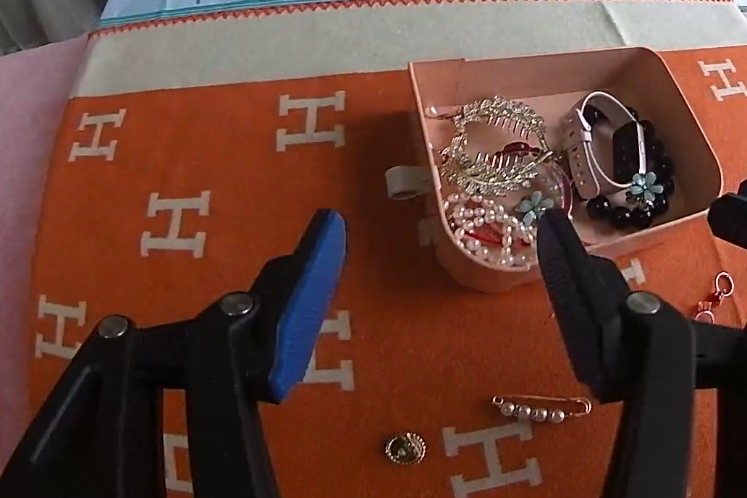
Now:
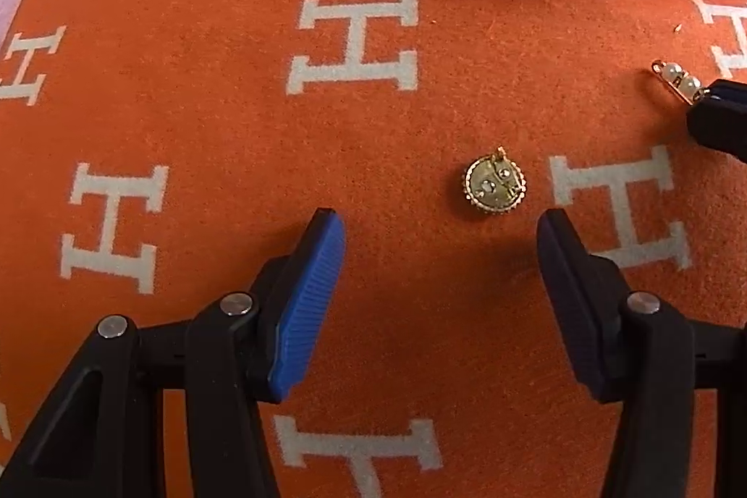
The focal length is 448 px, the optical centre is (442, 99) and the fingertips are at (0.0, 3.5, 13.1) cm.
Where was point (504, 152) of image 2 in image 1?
[411, 433]
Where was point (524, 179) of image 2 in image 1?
[425, 446]
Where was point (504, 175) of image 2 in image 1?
[412, 446]
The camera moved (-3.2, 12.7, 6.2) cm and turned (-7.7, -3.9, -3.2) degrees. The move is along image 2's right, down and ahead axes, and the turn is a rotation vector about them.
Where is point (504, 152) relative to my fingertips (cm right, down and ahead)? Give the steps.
Match in image 1: (411, 433)
Lens distortion: too large to triangulate
Estimated depth ≈ 14.7 cm
Right of the camera = (x − centre x) × depth ÷ focal length = (504 − 442) × 14.7 ÷ 448 = 2.0 cm
Down from the camera = (y − centre y) × depth ÷ focal length = (152 − 99) × 14.7 ÷ 448 = 1.7 cm
Offset = (right, down, depth) − fingertips = (2.0, 1.7, 14.7) − (0.0, 3.5, 13.1) = (2.0, -1.8, 1.6) cm
Between the fingers? no
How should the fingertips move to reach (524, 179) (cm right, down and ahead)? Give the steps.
Match in image 1: (425, 446)
Lens distortion: too large to triangulate
Estimated depth ≈ 14.3 cm
Right of the camera = (x − centre x) × depth ÷ focal length = (524 − 442) × 14.3 ÷ 448 = 2.6 cm
Down from the camera = (y − centre y) × depth ÷ focal length = (179 − 99) × 14.3 ÷ 448 = 2.6 cm
Offset = (right, down, depth) − fingertips = (2.6, 2.6, 14.3) − (0.0, 3.5, 13.1) = (2.6, -0.9, 1.2) cm
Between the fingers? maybe
